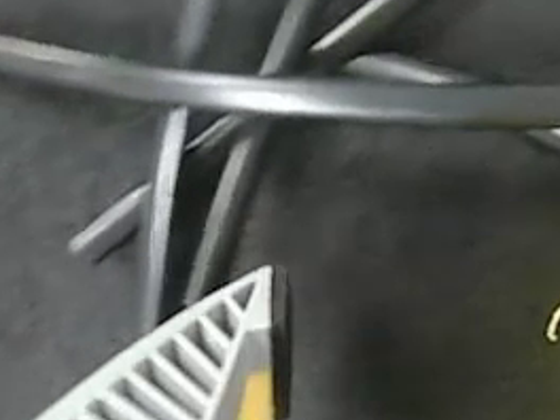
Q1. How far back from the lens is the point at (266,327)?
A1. 11.0 centimetres

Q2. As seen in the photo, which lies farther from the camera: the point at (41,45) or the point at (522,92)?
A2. The point at (41,45)

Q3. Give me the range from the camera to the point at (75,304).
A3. 14.2 centimetres

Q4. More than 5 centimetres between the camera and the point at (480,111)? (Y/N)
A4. Y

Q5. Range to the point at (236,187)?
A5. 13.6 centimetres

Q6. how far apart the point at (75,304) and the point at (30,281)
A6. 0.8 centimetres

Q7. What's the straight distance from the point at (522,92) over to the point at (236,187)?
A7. 4.6 centimetres

